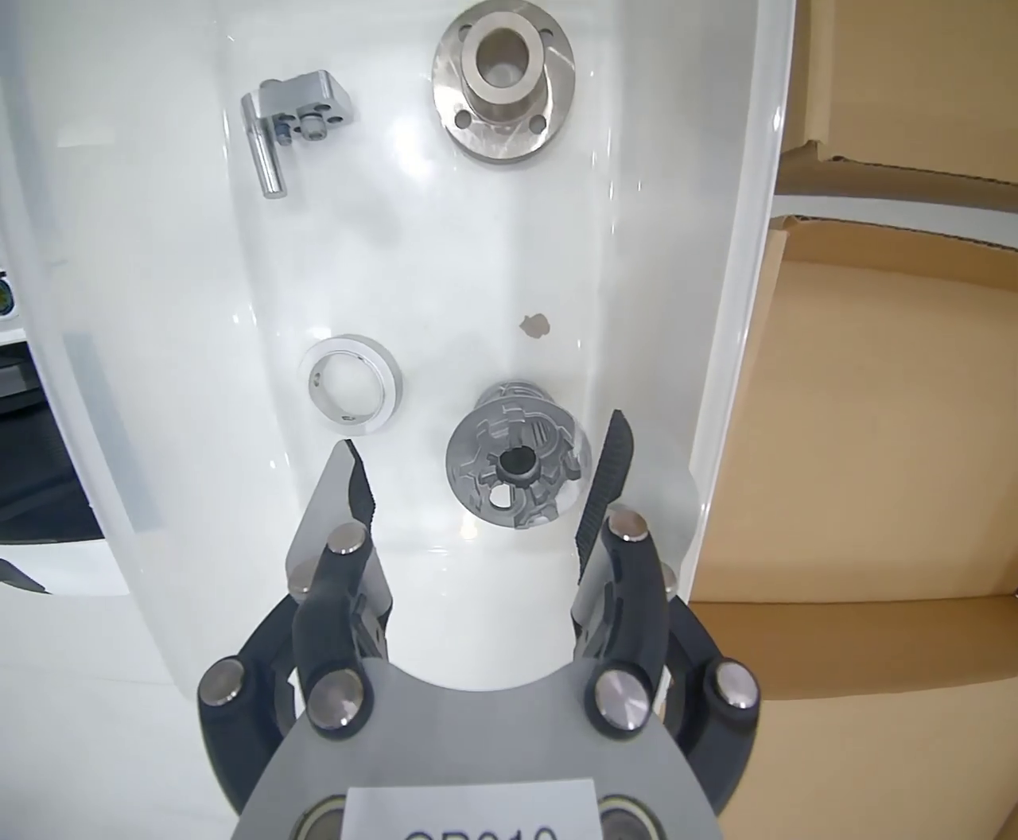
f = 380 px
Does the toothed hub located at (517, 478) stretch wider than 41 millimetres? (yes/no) Yes
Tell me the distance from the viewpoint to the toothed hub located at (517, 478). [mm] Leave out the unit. 157
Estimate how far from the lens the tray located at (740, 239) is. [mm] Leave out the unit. 94
